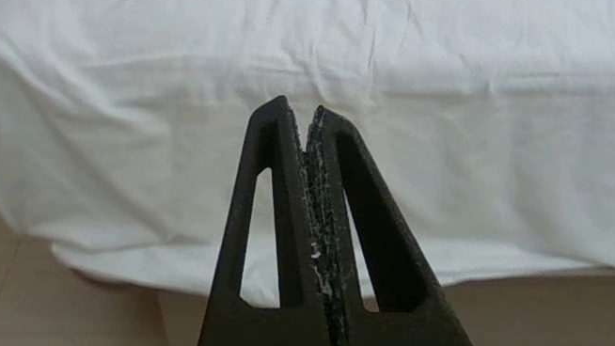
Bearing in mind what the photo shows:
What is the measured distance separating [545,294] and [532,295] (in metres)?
0.02

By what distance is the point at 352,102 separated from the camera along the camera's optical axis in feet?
1.73

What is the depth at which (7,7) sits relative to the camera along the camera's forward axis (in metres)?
0.54

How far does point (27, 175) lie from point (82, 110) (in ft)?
0.36

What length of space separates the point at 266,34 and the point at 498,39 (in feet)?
0.66

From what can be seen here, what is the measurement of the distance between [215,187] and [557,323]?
0.54 m

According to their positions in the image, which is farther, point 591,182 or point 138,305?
point 138,305

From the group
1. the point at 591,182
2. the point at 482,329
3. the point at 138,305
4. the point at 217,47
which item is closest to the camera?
the point at 217,47

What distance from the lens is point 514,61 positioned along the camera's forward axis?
525 mm

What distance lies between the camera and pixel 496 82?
0.53 metres

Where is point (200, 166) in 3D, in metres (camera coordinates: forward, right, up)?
(0.566, -0.102, 0.006)

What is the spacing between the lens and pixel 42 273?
99.1 cm

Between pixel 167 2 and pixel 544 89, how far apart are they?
0.34 metres

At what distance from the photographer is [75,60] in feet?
1.72

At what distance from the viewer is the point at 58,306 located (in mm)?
941

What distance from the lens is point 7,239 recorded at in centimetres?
104.1

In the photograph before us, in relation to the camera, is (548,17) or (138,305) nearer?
(548,17)

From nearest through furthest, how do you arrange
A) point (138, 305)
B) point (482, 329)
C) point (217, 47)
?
point (217, 47) → point (482, 329) → point (138, 305)

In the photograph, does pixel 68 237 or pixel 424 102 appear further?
pixel 68 237

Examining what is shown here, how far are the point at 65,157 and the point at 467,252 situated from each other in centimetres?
41.3

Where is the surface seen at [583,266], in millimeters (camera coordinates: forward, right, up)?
(634, 274, -93)

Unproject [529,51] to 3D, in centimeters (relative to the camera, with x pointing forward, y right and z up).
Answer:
(52.7, 18.6, 10.4)

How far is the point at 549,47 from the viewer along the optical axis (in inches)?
20.81
